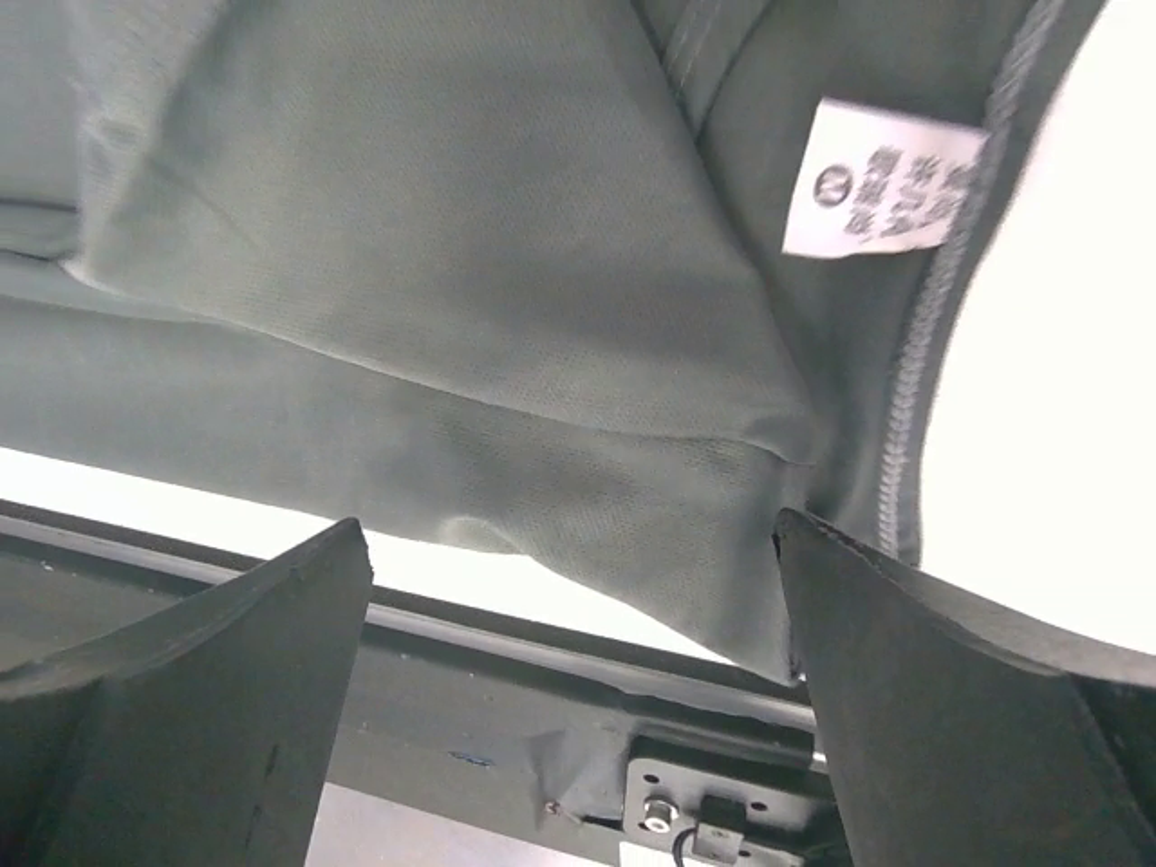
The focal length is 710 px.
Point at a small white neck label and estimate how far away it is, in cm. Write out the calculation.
Pixel: (885, 176)
Edges: (798, 174), (957, 206)
Span in pixels = sqrt((957 - 798)^2 + (206 - 174)^2) = 162 px
Physical span ≈ 3.1 cm
Depth = focal length * physical span / span in pixels = 710 * 3.1 / 162 = 13.6 cm
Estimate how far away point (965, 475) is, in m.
0.163
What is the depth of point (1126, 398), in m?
0.143
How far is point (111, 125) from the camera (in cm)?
15.0
